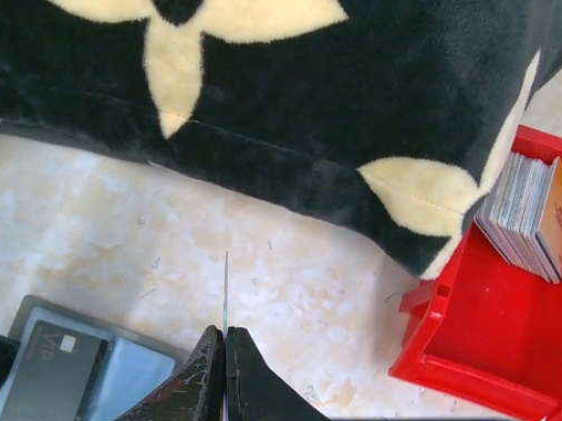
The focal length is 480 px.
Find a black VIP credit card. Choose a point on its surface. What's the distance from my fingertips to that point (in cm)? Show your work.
Where the fingertips would meet: at (228, 334), depth ≈ 14.9 cm
Black VIP credit card: at (63, 353), depth ≈ 34.7 cm
Forward = object depth - fingertip depth = 34.7 - 14.9 = 19.8 cm
Right of the fingertips ≈ -12.5 cm
Down from the fingertips ≈ 4.1 cm
Distance = √(forward² + right² + down²) = √(19.8² + (-12.5)² + 4.1²) = 23.8 cm
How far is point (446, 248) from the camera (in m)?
0.277
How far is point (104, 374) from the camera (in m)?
0.354
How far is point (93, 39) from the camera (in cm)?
27.4
